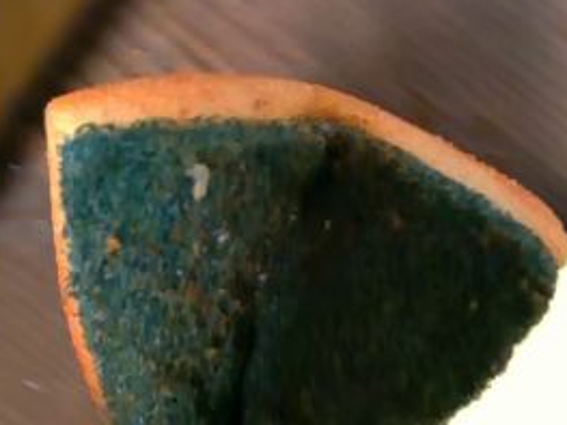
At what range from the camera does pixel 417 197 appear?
0.068 metres

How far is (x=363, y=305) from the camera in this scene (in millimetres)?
67

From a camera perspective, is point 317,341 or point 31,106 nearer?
point 317,341

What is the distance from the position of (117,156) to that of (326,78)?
0.203 meters

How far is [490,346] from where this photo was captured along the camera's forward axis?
6.8 centimetres

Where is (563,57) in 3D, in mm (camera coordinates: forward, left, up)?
(277, -105, 59)

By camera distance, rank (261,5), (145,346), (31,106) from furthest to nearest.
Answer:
(261,5) > (31,106) > (145,346)

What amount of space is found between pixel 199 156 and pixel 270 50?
0.200 metres

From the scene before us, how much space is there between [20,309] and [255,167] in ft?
0.613

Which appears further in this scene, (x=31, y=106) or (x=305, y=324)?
(x=31, y=106)

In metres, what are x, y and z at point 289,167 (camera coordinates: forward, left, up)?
(0.066, 0.000, 0.004)

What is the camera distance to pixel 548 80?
0.899 feet

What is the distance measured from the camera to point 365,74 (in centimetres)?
26.2

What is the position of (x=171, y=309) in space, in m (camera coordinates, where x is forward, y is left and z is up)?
(0.064, 0.011, -0.009)

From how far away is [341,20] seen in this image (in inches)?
10.40

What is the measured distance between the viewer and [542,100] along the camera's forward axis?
0.893 feet

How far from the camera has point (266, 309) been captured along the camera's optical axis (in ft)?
0.216

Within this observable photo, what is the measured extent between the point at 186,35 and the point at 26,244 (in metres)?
0.094

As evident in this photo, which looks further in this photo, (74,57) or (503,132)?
(503,132)

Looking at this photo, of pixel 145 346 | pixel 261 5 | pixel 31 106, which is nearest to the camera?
pixel 145 346

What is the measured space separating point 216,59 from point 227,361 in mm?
201

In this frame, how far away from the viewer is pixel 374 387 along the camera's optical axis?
67mm
